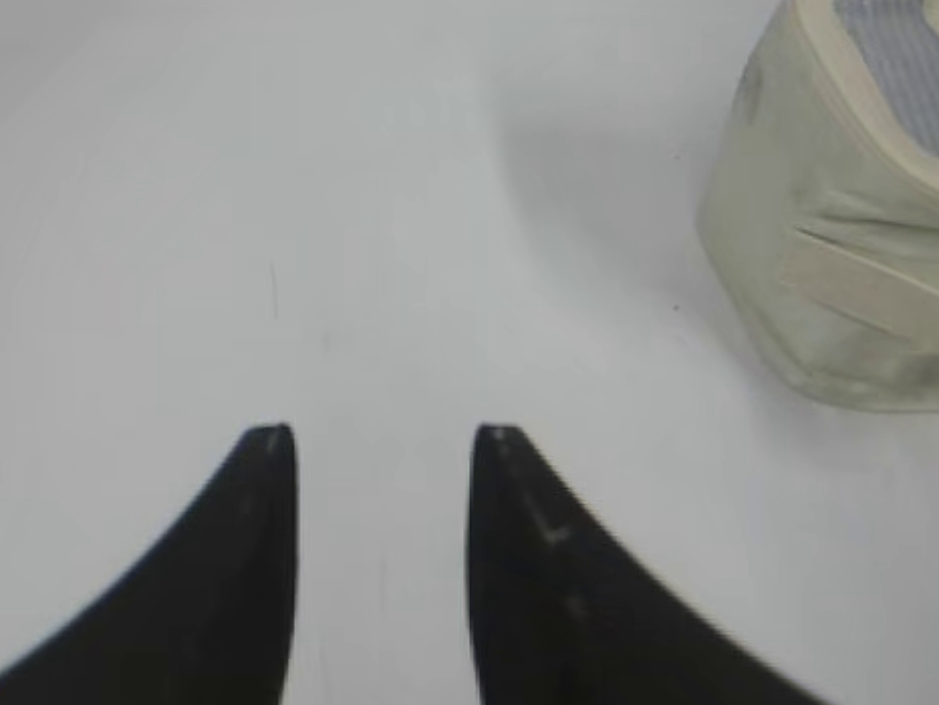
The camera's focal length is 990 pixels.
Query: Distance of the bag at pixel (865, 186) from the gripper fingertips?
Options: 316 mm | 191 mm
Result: 316 mm
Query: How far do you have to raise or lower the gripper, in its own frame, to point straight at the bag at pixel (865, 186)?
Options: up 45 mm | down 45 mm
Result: down 45 mm
